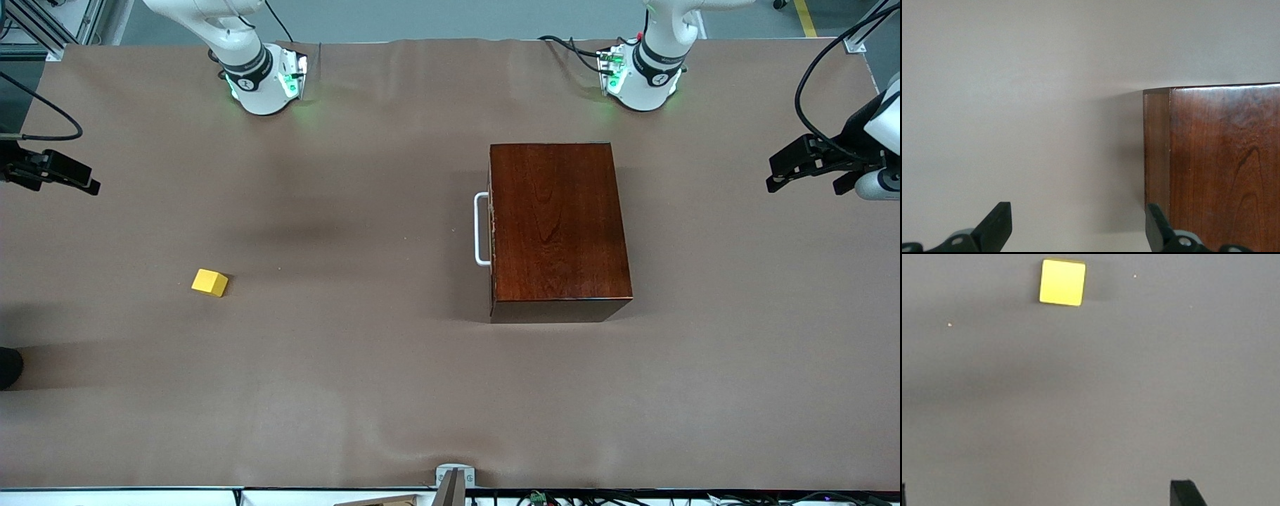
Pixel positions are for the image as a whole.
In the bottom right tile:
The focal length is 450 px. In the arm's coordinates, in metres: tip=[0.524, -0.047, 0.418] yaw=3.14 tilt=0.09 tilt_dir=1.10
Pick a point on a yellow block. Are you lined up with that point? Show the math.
Yellow block: pixel (1061, 283)
Going straight down, the gripper lands at: (1069, 308)
Error right in the picture ≈ -0.007 m
Error up in the picture ≈ 0.038 m
Picture right, in the arm's axes = (cos(yaw), sin(yaw)) = (cos(3.14), sin(3.14)) = (-1.000, 0.002)
Picture up, in the arm's axes = (-sin(yaw), cos(yaw)) = (-0.002, -1.000)
Move = error right × picture right + error up × picture up = -0.007 × (-1.000, 0.002) + 0.038 × (-0.002, -1.000) = (0.007, -0.038) m
Goal = tip + move = (0.524, -0.047) + (0.007, -0.038) = (0.531, -0.085) m
Length of the move = √(0.007² + (-0.038)²) = 0.039 m
Lined up (within 0.02 m)? 0.039 ≥ 0.02, so no
